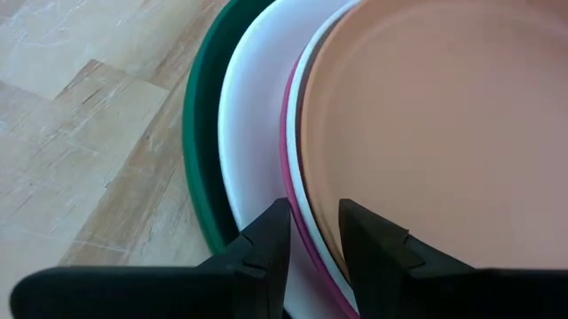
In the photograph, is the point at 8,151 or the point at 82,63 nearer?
the point at 8,151

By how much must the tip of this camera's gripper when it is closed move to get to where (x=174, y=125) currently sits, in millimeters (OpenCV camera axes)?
(-69, -38, 41)

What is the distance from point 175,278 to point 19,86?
15.9 cm

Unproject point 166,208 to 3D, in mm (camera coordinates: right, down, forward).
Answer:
(-56, 22, 134)

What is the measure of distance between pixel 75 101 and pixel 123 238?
0.240ft

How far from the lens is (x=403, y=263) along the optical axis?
0.06 meters

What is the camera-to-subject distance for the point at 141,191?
133mm

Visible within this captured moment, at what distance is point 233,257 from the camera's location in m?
0.06

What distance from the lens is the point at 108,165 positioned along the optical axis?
0.13 meters

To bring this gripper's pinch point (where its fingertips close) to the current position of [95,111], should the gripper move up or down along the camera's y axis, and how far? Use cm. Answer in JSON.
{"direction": "up", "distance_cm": 4.4}

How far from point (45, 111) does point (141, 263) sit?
8.6 cm

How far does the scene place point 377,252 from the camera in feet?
0.22

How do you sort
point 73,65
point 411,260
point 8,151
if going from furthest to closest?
point 73,65
point 8,151
point 411,260

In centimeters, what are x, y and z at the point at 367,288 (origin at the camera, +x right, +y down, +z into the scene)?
(2.1, 3.3, 7.5)

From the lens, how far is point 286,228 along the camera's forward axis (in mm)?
83

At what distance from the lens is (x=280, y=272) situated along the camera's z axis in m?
0.08

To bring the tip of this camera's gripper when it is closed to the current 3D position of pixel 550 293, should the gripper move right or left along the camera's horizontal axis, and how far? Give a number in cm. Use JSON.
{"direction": "right", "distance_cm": 2.2}

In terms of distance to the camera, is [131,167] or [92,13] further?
[92,13]

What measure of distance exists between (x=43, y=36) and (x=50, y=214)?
0.315 feet

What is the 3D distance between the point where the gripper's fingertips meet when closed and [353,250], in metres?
0.03

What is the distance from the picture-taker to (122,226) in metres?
0.12

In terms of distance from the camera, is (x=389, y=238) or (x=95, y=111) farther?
(x=95, y=111)

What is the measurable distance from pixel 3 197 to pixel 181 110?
8.2cm

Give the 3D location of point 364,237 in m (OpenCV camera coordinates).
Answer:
(0.020, 0.020, 0.076)

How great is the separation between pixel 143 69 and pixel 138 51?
0.042 feet

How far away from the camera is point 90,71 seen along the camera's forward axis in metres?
0.15

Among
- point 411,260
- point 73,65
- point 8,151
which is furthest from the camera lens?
point 73,65
